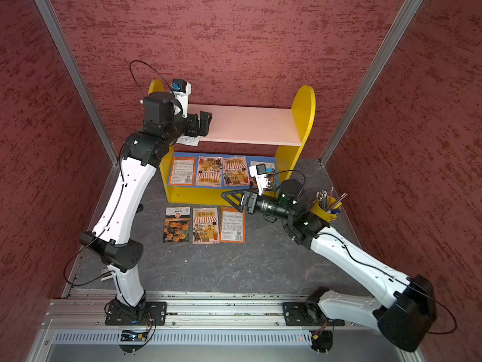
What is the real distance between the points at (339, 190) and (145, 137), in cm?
106.1
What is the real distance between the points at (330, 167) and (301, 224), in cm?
82.1
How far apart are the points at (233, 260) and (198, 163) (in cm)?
45.0
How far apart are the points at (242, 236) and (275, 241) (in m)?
0.142
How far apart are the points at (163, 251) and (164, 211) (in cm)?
18.9
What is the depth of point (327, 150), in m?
1.193
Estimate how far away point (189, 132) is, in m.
0.615
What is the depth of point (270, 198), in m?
0.624
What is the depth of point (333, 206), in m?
0.918
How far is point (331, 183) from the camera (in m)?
1.204
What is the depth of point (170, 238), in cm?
93.0
